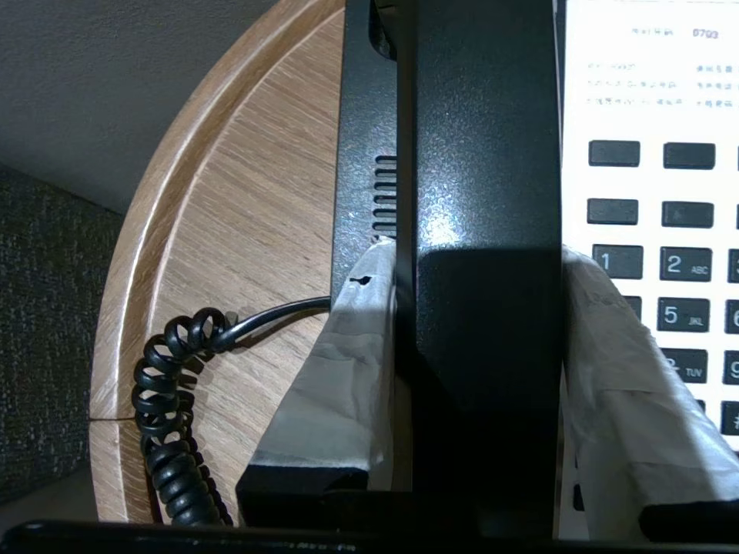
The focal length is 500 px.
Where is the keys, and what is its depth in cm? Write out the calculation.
Pixel: (685, 265)
Edge pixels: (661, 263), (711, 265)
Apparent span = sqrt((711 - 661)^2 + (265 - 263)^2) = 50 px
Physical span ≈ 1.5 cm
Distance from the camera = focal length * physical span / apparent span = 500 * 1.5 / 50 = 15.0 cm
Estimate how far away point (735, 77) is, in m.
0.148
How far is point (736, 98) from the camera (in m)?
0.148
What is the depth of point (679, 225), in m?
0.146
